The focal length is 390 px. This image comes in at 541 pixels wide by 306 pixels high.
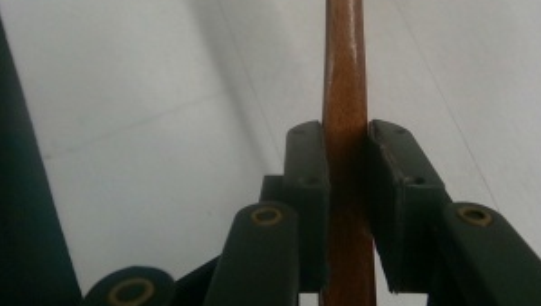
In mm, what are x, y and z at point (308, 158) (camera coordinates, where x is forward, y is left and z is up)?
(83, -8, -1)

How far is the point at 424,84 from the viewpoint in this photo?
204 mm

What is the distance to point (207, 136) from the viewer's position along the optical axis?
0.670 feet

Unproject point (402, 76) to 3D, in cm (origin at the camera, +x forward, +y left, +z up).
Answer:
(20.5, -7.2, 4.1)

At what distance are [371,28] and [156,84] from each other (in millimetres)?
119

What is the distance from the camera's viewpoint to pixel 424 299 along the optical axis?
0.189 meters

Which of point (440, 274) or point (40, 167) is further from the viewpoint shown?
point (40, 167)

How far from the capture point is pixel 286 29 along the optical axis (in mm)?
211

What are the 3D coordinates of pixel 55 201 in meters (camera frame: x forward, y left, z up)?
(0.202, 0.103, -0.023)

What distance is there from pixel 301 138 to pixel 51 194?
15.9 cm

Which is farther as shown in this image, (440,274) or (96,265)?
(96,265)

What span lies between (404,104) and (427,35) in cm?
4.3

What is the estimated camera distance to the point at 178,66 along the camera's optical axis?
0.687 feet

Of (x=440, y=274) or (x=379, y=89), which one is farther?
(x=379, y=89)

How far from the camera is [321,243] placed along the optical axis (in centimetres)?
7.5

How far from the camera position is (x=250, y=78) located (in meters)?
0.208

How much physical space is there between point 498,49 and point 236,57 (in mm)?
146

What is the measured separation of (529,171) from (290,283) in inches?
7.65

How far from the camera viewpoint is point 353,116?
3.72 inches

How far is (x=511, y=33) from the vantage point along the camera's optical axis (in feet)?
0.678

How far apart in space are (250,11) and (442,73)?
0.110 m
